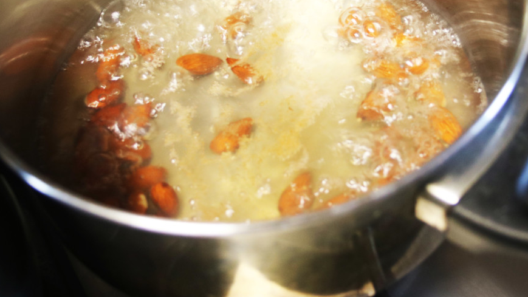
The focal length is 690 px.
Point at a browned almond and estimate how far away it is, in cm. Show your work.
Pixel: (199, 63)
Edge pixels: (175, 62), (220, 64)
Size in the image = √((220 - 175)² + (64 - 62)²) = 45 px
True size ≈ 2.2 cm
Distance from the camera = focal length × true size / size in the image = 690 × 2.2 / 45 = 33.7 cm
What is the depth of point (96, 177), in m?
0.303
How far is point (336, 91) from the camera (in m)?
0.323
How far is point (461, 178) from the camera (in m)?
0.225
